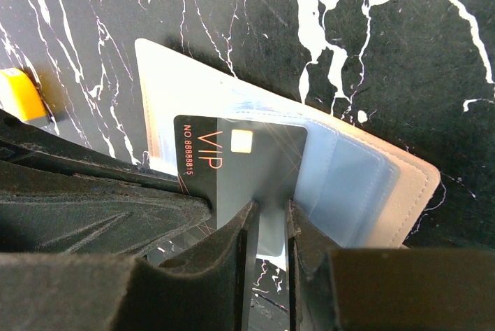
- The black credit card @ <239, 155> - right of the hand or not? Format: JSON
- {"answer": false}
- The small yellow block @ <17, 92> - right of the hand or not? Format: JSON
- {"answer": false}
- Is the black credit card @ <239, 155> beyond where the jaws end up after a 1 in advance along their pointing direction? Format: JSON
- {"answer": false}
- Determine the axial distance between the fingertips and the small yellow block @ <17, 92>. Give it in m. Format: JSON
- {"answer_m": 0.155}
